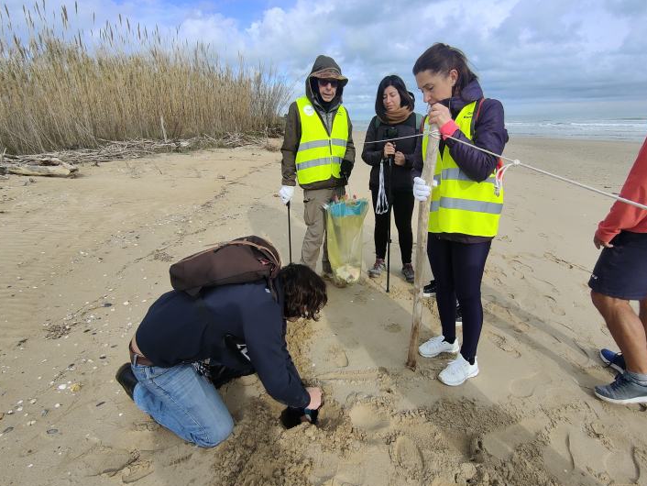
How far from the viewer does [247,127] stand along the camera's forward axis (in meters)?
11.4

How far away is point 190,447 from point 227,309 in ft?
2.88

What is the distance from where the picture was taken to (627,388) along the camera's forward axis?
211cm

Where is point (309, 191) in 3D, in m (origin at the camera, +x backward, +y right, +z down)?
(-3.42, -0.12, -0.49)

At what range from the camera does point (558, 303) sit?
3248 mm

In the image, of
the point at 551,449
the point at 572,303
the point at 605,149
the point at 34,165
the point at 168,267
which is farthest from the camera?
the point at 605,149

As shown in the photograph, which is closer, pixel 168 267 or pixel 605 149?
pixel 168 267

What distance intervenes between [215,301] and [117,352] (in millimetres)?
1500

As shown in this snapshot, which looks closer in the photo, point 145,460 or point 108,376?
point 145,460

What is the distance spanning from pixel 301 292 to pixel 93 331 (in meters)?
2.09

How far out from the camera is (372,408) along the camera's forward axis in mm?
2221

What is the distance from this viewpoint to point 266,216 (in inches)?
218

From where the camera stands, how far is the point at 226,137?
10.6m

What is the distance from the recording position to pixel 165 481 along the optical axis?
1866mm

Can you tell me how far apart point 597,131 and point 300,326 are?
2420 centimetres

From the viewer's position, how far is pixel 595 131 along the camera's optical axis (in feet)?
65.4

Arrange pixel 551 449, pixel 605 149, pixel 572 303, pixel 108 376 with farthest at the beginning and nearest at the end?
1. pixel 605 149
2. pixel 572 303
3. pixel 108 376
4. pixel 551 449

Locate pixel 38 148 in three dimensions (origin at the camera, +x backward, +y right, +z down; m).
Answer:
(-7.65, -5.72, -1.92)

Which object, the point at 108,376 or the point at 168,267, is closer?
the point at 108,376

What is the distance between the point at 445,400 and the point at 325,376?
0.79 metres

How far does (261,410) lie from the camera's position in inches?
87.7

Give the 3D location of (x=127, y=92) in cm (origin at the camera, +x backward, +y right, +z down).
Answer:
(-861, -448, -348)

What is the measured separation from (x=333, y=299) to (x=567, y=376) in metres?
1.92
